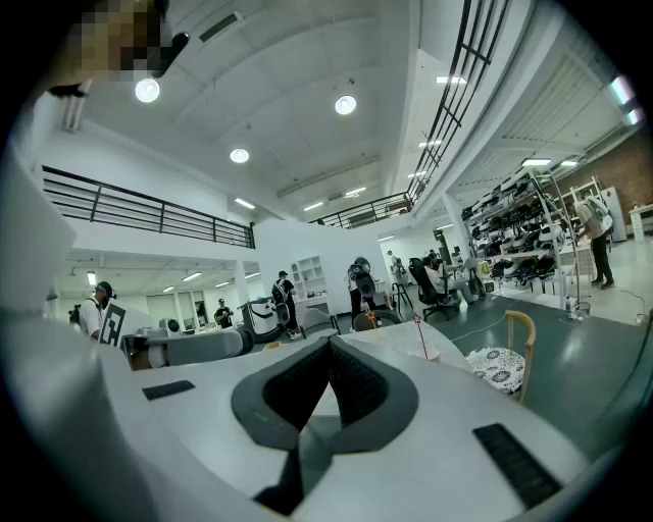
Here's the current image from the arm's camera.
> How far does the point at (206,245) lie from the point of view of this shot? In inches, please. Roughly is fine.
Around 130 in.
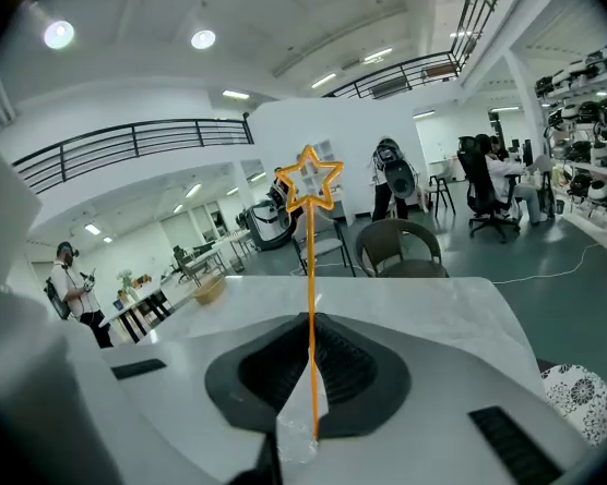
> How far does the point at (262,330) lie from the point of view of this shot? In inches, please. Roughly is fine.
Around 17 in.
